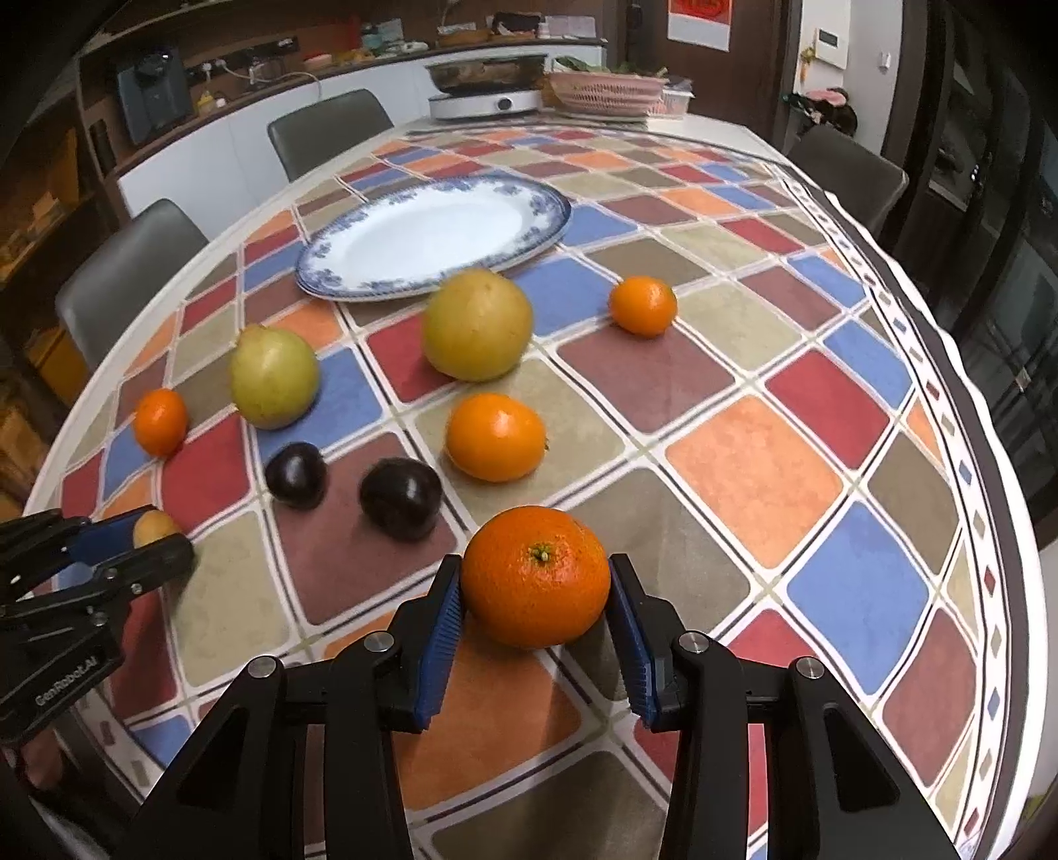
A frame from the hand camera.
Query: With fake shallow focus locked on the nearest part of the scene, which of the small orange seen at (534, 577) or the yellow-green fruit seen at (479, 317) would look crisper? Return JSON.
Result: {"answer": "the small orange"}
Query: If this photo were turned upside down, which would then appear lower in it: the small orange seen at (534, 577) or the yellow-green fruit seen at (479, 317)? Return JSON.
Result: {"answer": "the yellow-green fruit"}
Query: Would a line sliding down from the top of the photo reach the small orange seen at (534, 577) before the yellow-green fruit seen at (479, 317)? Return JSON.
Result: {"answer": "no"}
